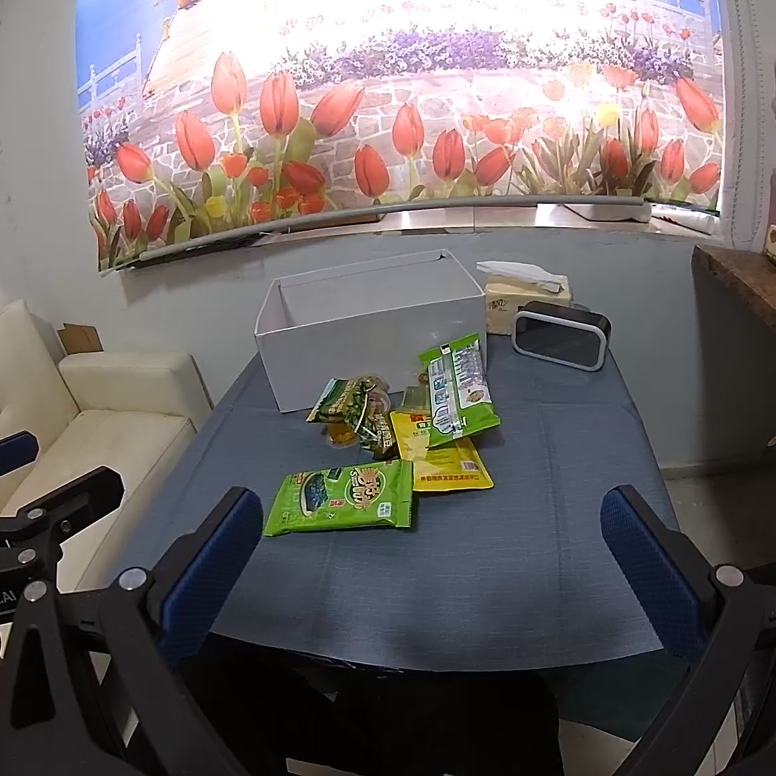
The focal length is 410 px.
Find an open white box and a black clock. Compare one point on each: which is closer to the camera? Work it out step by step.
Open white box: pixel (369, 326), depth: about 47.7 cm
Black clock: pixel (562, 336), depth: about 53.7 cm
Compare the depths: 47.7 < 53.7
Closer: open white box
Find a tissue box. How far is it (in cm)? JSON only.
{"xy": [525, 298], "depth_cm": 59.2}
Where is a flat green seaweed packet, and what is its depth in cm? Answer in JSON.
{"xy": [339, 497], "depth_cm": 37.1}
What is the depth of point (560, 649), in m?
0.248
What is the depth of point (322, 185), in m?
0.691
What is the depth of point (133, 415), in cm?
95.7
